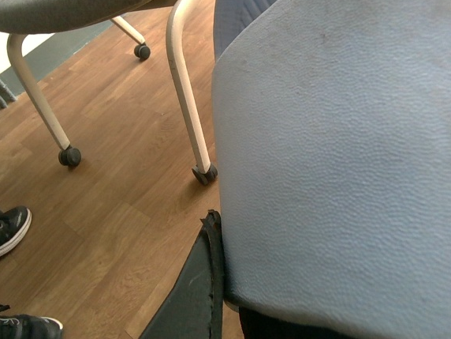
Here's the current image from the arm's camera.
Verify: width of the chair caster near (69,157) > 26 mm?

Yes.

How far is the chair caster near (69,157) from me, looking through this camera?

Maybe 88.9 cm.

